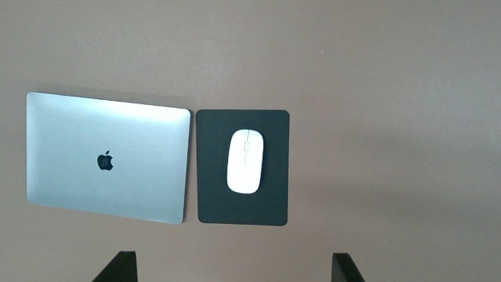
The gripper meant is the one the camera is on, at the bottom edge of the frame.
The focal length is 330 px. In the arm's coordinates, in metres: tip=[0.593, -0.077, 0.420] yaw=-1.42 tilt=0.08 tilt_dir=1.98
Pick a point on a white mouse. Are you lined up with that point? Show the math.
White mouse: pixel (245, 157)
Where the gripper would land: (267, 154)
Error right in the image ≈ -0.036 m
Error up in the image ≈ -0.003 m
Image right, in the arm's axes = (cos(yaw), sin(yaw)) = (cos(-1.42), sin(-1.42)) = (0.150, -0.989)
Image up, in the arm's axes = (-sin(yaw), cos(yaw)) = (0.989, 0.150)
Move = error right × image right + error up × image up = -0.036 × (0.150, -0.989) + (-0.003) × (0.989, 0.150) = (-0.008, 0.035) m
Goal = tip + move = (0.593, -0.077) + (-0.008, 0.035) = (0.585, -0.042) m
Distance to move = √((-0.008)² + 0.035²) = 0.036 m
Lined up (within 0.02 m)? 0.036 ≥ 0.02, so no
